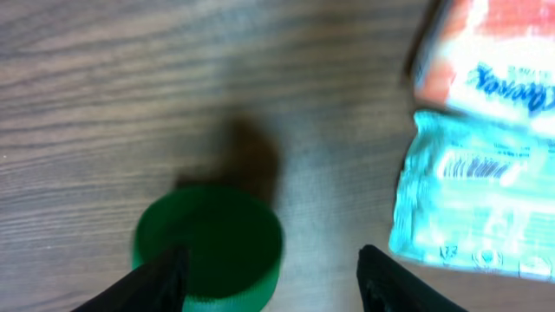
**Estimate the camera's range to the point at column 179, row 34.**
Approximately 4.6in.

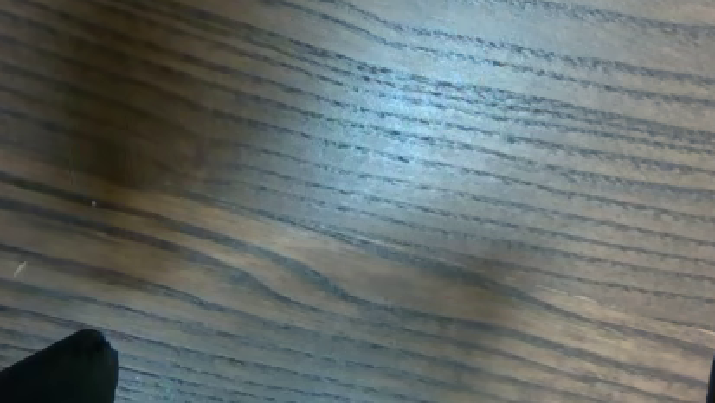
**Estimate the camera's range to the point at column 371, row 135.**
Approximately 5.2in.

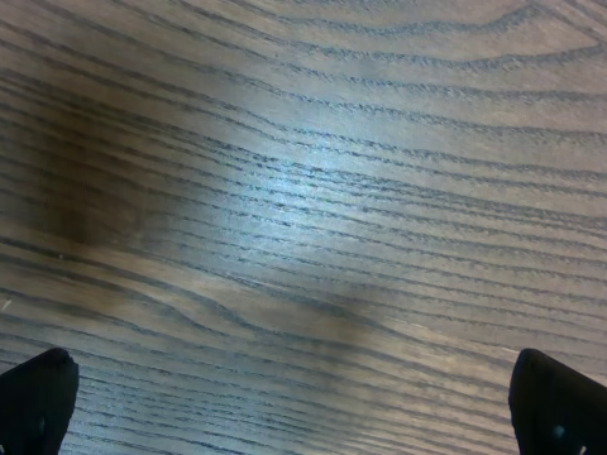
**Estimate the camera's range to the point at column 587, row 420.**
Approximately 2.7in.

